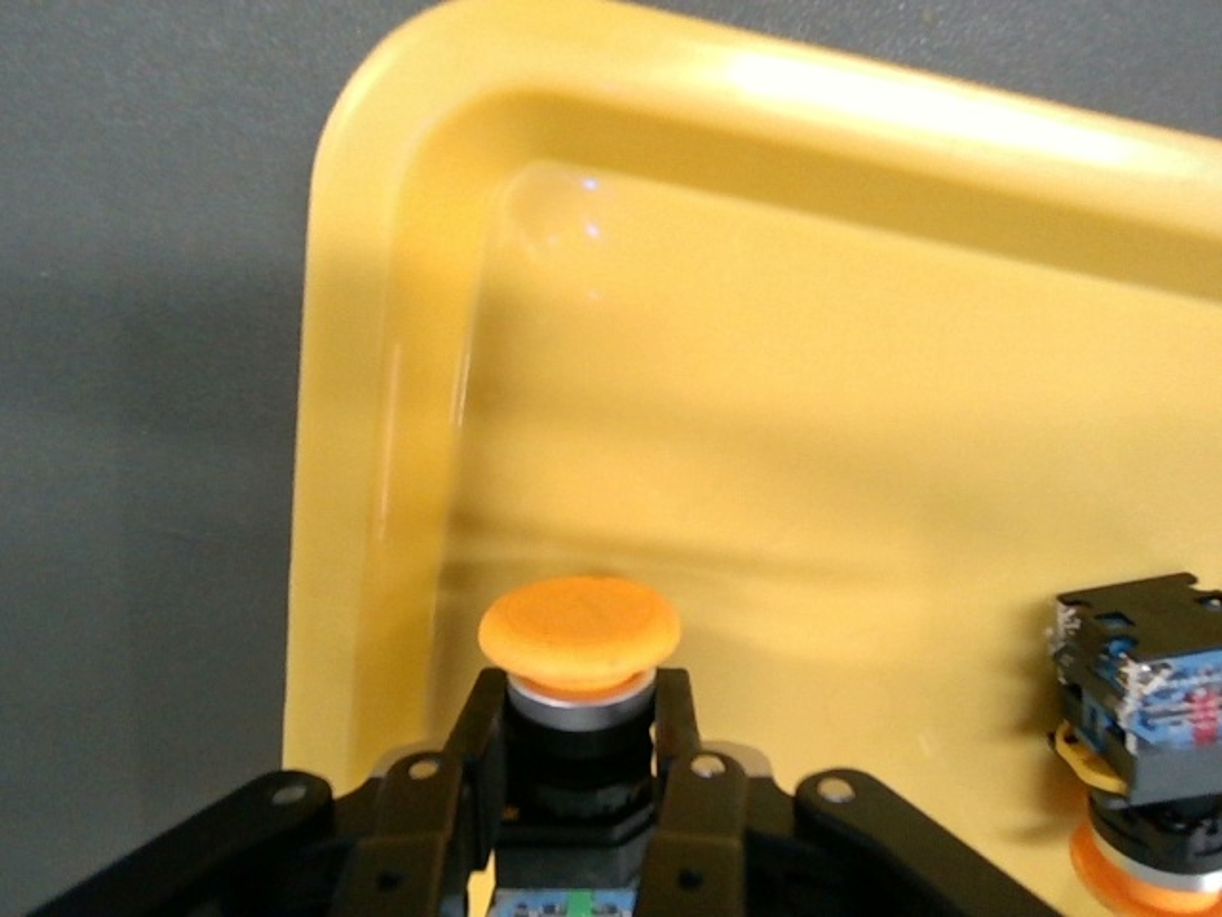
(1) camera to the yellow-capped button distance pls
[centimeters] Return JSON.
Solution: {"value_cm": 14.3}
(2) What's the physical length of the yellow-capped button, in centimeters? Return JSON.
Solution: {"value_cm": 4.0}
